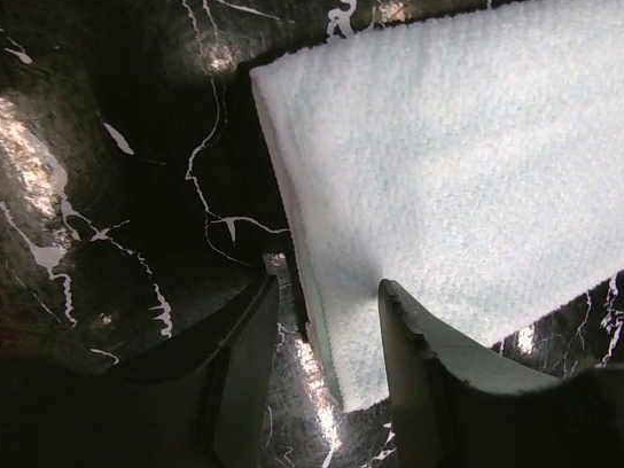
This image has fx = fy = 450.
In this picture, how far from the camera is point <227, 130>?
It's roughly 0.132m from the lens.
Does point <242, 238> sit beyond the 0.07m mark from the camera?
Yes.
Compute the depth of point <350, 40> in camera coordinates.
I'd estimate 0.125m.
camera to point <278, 279> distance pls
Point <278, 279> sits about 0.160m away.
Say whether point <215, 60> is located less than 0.3m from the camera that shot this.
Yes.
Is point <165, 361> further back in the scene than point <114, 226>?
No.
